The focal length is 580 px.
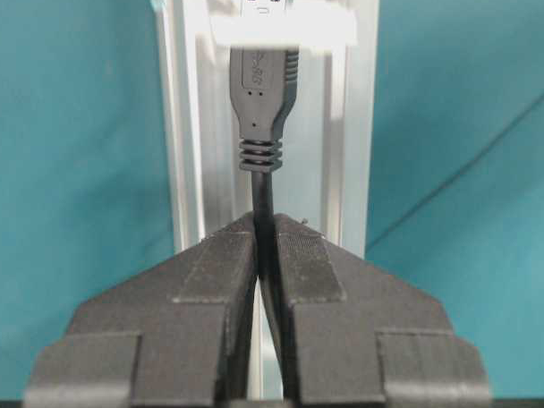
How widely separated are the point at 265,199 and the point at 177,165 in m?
0.048

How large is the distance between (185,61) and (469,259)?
179mm

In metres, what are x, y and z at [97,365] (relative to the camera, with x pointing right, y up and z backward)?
(-0.021, -0.019, -0.070)

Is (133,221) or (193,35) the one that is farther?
(133,221)

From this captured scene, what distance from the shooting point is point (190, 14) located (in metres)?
0.147

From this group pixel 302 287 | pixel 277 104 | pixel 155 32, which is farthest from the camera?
pixel 155 32

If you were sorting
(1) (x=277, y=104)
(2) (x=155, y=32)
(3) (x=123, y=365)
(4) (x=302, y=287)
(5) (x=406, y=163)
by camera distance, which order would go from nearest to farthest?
(3) (x=123, y=365)
(4) (x=302, y=287)
(1) (x=277, y=104)
(2) (x=155, y=32)
(5) (x=406, y=163)

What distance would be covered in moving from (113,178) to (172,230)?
0.093 ft

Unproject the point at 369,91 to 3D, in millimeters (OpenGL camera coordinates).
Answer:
(30, 35, -181)

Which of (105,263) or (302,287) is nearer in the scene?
(302,287)

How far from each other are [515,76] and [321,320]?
8.08 inches

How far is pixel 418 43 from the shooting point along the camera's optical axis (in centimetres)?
22.0

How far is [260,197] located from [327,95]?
0.150ft

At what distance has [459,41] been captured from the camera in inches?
8.96

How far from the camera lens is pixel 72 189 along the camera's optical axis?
179 millimetres

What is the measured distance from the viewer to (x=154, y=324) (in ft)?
0.256

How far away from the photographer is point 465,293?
11.09 inches

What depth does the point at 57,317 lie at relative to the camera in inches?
7.53

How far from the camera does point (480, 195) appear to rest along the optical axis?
26.3cm

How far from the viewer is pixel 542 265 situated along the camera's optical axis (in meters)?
0.301

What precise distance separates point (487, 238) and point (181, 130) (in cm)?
16.7

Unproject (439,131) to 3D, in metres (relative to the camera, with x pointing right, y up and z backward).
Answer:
(0.069, 0.030, -0.240)
